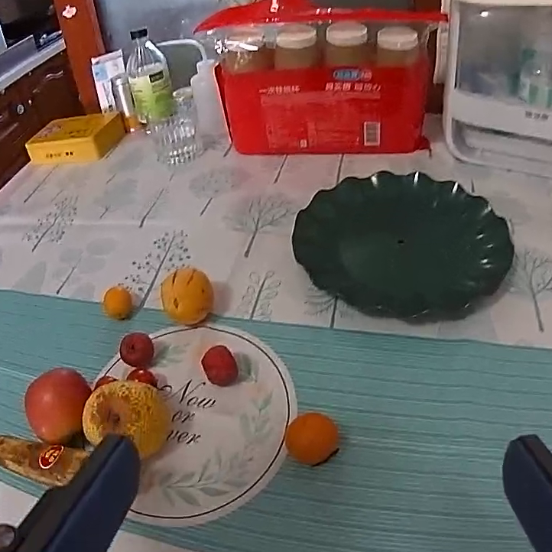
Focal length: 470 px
Going to the orange at <313, 436> after the printed white circle, would the gripper head left or right?
[A] left
[B] right

B

If this photo were flipped left to right, which half would the dark green plate at <410, 247> appear in, right or left?
[A] left
[B] right

A

Imagine arms parked at each side of the frame. Which arm, left or right, would need to stretch less to reach the dark green plate at <410, 247>?
[A] right
[B] left

A

If this photo were flipped vertically, top to bottom, would the orange at <313, 436> be on the right or left side of the printed white circle?
[A] right
[B] left

A

